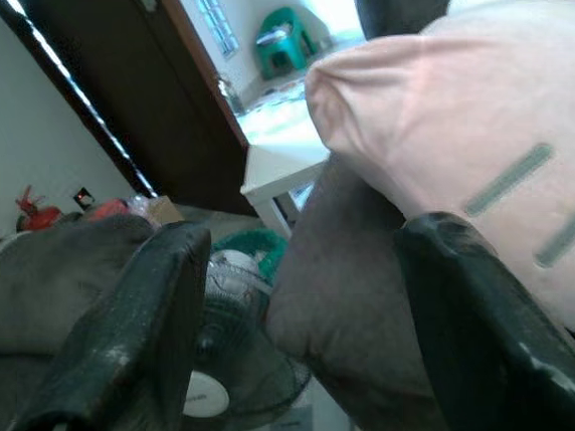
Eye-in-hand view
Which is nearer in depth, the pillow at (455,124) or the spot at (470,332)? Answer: The spot at (470,332).
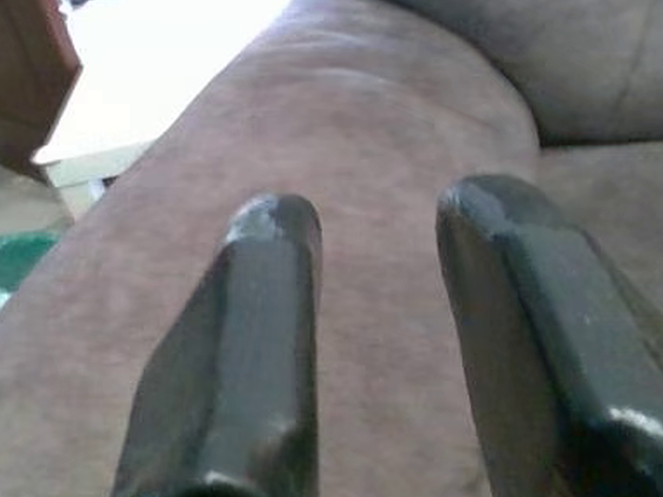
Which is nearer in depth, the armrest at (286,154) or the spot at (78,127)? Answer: The armrest at (286,154).
